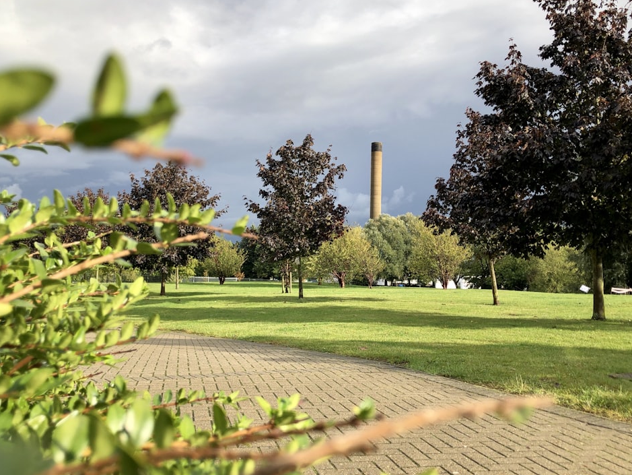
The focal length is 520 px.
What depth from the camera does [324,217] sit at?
26361mm

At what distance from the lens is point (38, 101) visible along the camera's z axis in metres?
0.43

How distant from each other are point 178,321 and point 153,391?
35.0 ft

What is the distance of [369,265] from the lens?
5934cm

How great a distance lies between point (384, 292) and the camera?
42.9 meters

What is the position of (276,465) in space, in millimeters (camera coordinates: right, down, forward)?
(-37, 217, 497)

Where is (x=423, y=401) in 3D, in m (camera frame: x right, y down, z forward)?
(1.29, 1.96, 6.23)

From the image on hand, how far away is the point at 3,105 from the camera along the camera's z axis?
435mm

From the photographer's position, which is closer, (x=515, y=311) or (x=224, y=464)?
(x=224, y=464)

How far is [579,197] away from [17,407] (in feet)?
49.7

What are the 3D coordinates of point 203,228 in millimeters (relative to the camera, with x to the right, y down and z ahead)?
(-346, -29, 1598)

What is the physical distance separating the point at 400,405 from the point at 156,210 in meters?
5.03

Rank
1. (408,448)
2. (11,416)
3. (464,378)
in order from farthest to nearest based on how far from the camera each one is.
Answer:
(464,378)
(408,448)
(11,416)

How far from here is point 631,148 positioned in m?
14.1

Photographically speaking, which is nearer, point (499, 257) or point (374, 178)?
point (499, 257)

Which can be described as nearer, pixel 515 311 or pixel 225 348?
pixel 225 348

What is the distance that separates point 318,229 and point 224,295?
1087 cm

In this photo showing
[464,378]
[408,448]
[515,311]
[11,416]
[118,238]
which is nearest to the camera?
[11,416]

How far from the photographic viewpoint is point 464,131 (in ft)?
70.5

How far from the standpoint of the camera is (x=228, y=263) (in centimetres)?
5868

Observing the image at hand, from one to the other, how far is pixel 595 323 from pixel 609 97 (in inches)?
268

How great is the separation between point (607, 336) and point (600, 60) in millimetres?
7828

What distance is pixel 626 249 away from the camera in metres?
16.1
